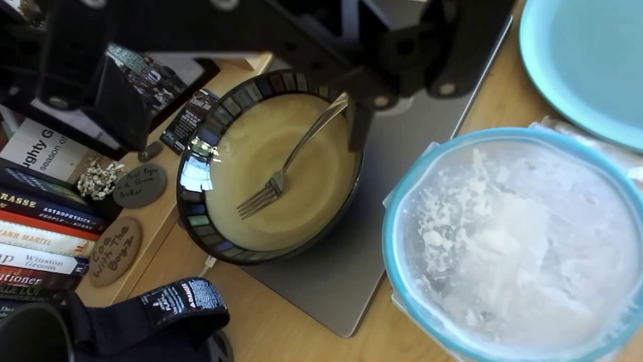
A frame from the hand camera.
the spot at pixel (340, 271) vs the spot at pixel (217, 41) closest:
The spot at pixel (217, 41)
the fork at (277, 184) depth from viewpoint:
38.5 cm
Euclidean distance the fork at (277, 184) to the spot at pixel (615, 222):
27.6 cm
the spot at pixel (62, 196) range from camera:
45.5 cm
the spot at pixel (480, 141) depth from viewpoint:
27.0 cm
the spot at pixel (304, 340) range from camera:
34.3 cm
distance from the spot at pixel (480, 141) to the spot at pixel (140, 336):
27.6 cm
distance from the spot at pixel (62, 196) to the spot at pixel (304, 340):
34.9 cm
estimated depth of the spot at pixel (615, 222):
22.3 cm
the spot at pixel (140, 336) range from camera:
25.2 cm
